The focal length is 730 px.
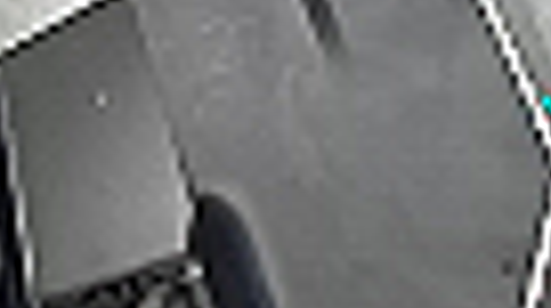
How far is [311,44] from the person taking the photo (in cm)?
51.3

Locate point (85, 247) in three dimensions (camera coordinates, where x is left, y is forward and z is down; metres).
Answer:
(0.161, 0.606, 0.080)

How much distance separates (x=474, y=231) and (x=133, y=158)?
0.27 metres

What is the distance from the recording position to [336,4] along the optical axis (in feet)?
1.67

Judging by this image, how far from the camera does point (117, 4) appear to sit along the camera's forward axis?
2.048 feet

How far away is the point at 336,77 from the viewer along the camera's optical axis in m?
0.51

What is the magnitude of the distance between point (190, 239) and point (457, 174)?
17.7 centimetres

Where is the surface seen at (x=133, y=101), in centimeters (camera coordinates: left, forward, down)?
(11.9, 60.5, -4.4)

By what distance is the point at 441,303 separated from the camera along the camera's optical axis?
0.48 metres

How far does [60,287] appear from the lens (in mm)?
610

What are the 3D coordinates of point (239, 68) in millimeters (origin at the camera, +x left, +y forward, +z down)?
(27, 531, -62)

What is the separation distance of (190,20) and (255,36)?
2.16 inches

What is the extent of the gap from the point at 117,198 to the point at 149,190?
0.03 m

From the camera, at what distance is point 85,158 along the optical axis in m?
0.62

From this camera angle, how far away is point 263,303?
0.51 metres

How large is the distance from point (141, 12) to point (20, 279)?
10.05 inches

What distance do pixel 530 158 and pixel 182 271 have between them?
0.790 ft

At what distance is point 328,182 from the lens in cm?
50.8
